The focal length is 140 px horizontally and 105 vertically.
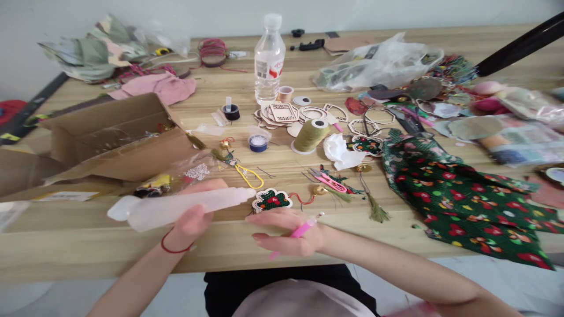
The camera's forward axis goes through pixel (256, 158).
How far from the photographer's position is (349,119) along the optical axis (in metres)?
0.400

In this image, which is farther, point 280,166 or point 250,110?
point 250,110

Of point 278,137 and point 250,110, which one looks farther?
point 250,110

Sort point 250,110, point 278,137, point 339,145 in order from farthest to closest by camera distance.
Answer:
point 250,110
point 278,137
point 339,145

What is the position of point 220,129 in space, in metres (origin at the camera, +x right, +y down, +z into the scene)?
(-0.104, -0.111, 0.391)

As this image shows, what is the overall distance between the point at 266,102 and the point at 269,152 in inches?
7.53

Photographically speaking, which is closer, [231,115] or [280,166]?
[280,166]

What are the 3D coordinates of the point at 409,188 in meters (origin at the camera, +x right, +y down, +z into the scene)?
(0.316, 0.079, 0.284)

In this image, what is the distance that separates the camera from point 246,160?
1.124 feet

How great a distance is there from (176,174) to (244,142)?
0.635 ft

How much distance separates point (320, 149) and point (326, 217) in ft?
0.658

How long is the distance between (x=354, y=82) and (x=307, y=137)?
380 millimetres

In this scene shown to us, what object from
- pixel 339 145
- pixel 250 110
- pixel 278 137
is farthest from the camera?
pixel 250 110

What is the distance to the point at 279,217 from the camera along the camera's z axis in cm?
14.7

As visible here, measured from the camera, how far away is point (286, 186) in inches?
12.08

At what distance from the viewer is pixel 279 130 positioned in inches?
15.05

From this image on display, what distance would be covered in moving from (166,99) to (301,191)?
1.725 ft

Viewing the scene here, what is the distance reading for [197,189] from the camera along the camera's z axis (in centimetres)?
17.5

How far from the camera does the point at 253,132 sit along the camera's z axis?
30.2 cm

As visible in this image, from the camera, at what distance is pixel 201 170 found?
1.080ft

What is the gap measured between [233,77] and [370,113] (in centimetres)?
49.3

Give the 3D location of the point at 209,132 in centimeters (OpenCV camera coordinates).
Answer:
(-13.4, -10.0, 38.7)

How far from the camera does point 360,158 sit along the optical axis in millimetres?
306
